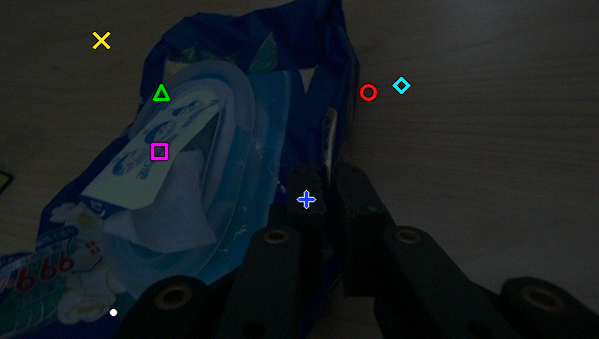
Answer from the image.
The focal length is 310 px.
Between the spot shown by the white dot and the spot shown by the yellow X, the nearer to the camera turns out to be the spot shown by the white dot.
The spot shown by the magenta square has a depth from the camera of 4.6 inches.
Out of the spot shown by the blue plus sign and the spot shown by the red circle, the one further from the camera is the spot shown by the red circle.
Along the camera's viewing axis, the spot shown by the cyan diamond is 6.1 inches out.
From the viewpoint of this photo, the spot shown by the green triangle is 6.1 inches away.
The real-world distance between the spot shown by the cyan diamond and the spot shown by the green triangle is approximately 4.8 inches.
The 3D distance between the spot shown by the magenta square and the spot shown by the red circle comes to 4.1 inches.
